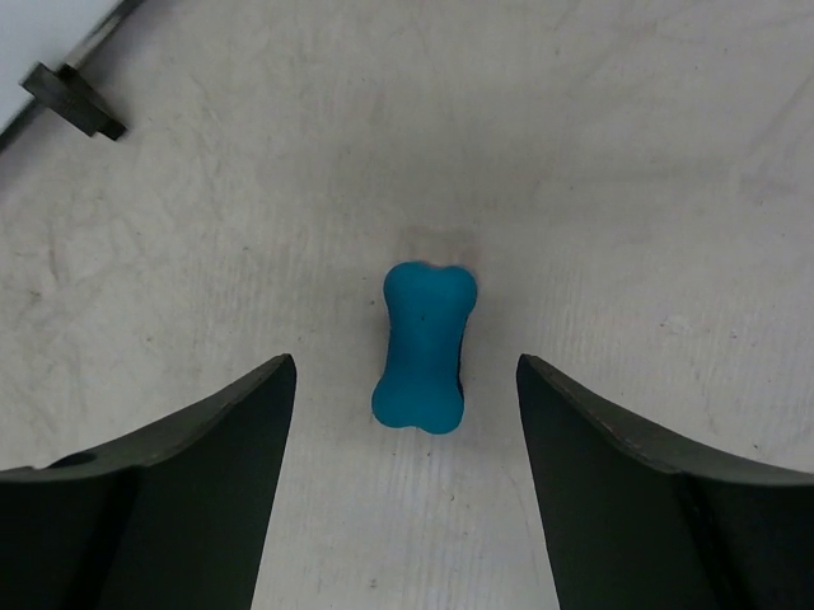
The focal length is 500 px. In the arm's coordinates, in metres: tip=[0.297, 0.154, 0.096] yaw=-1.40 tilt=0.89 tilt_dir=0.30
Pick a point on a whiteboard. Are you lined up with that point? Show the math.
Whiteboard: at (41, 31)
Spot straight below the gripper: (427, 353)
Gap right in the image ≈ -0.163 m
Gap up in the image ≈ 0.138 m
Image right, in the arm's axes = (cos(yaw), sin(yaw)) = (cos(-1.40), sin(-1.40)) = (0.170, -0.985)
Image up, in the arm's axes = (-sin(yaw), cos(yaw)) = (0.985, 0.170)
Move = gap right × image right + gap up × image up = -0.163 × (0.170, -0.985) + 0.138 × (0.985, 0.170) = (0.108, 0.184) m
Target = tip + move = (0.297, 0.154) + (0.108, 0.184) = (0.405, 0.338) m
Distance to move = √(0.108² + 0.184²) = 0.213 m
Lined up (within 0.02 m)? 0.213 ≥ 0.02, so no
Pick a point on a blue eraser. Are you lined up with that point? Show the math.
Blue eraser: at (430, 299)
Spot straight below the gripper: (427, 353)
Gap right in the image ≈ 0.001 m
Gap up in the image ≈ 0.023 m
Image right, in the arm's axes = (cos(yaw), sin(yaw)) = (cos(-1.40), sin(-1.40)) = (0.170, -0.985)
Image up, in the arm's axes = (-sin(yaw), cos(yaw)) = (0.985, 0.170)
Move = gap right × image right + gap up × image up = 0.001 × (0.170, -0.985) + 0.023 × (0.985, 0.170) = (0.023, 0.003) m
Target = tip + move = (0.297, 0.154) + (0.023, 0.003) = (0.320, 0.157) m
Distance to move = √(0.023² + 0.003²) = 0.023 m
Lined up (within 0.02 m)? 0.023 ≥ 0.02, so no
